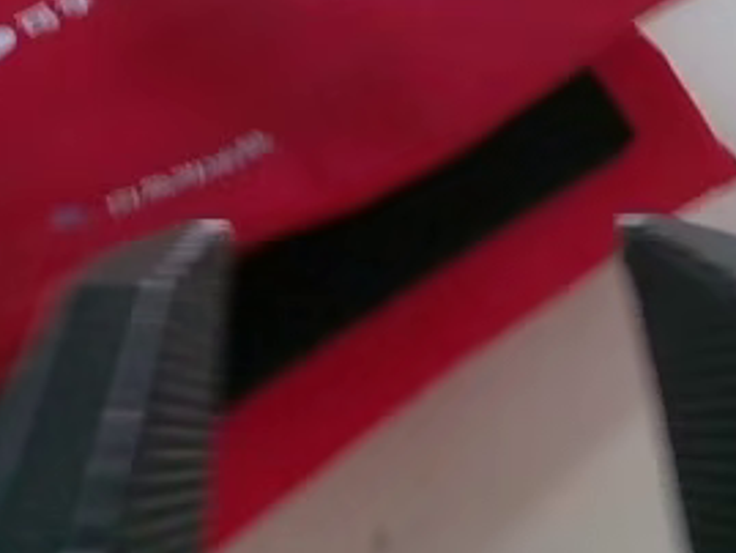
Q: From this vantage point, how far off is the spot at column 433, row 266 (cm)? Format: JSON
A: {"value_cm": 23}
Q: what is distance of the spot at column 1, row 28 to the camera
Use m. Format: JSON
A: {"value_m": 0.24}
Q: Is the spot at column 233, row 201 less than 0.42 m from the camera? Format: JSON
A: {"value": true}
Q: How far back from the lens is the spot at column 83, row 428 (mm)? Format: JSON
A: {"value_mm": 65}
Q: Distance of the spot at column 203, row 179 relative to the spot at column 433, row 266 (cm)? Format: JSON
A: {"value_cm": 5}
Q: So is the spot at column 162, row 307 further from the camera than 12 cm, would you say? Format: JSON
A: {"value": false}
